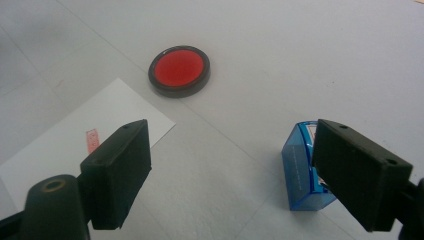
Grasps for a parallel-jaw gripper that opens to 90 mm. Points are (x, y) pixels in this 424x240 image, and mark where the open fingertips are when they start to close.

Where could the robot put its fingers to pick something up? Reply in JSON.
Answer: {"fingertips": [[142, 85], [218, 61]]}

